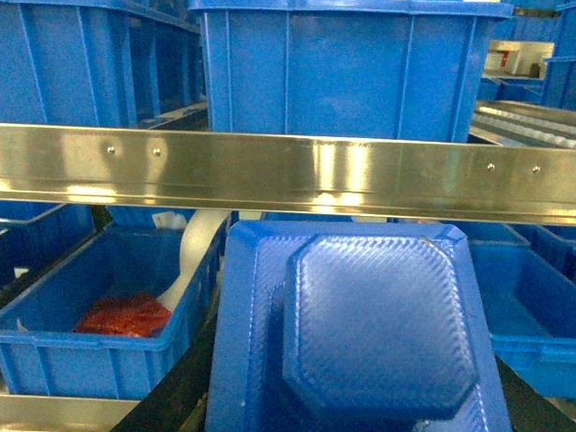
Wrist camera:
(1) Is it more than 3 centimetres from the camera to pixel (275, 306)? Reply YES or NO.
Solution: YES
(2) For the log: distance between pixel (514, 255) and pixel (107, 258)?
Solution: Approx. 119.4 centimetres
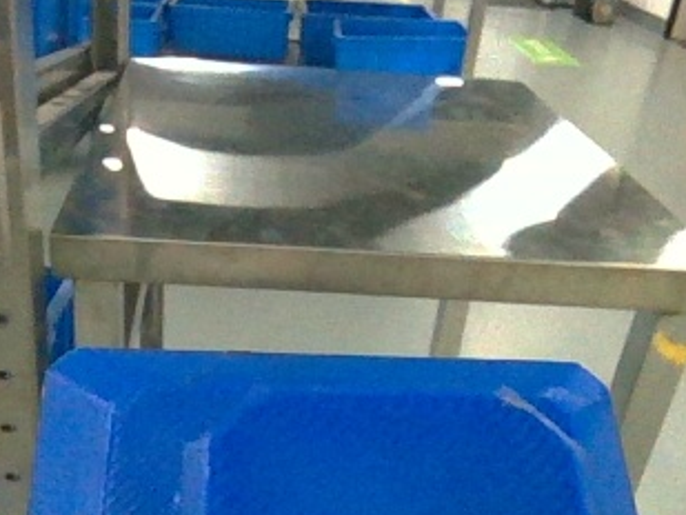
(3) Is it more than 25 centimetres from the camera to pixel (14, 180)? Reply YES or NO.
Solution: YES
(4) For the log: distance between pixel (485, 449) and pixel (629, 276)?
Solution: Approx. 72.4 centimetres
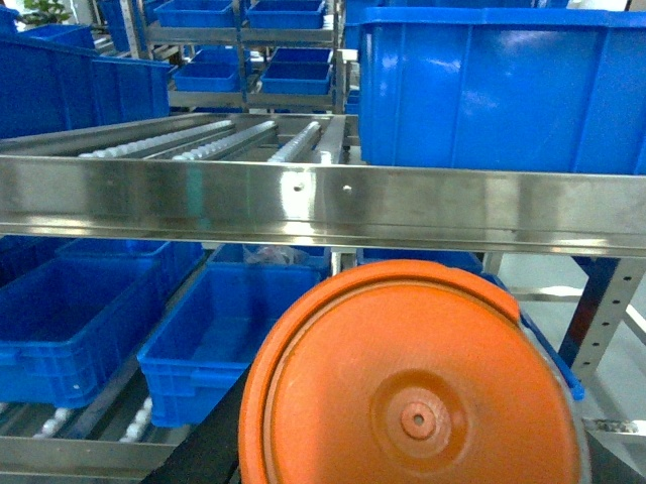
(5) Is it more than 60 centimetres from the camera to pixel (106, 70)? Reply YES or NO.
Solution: YES
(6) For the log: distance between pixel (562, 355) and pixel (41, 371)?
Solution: Approx. 103.3 centimetres
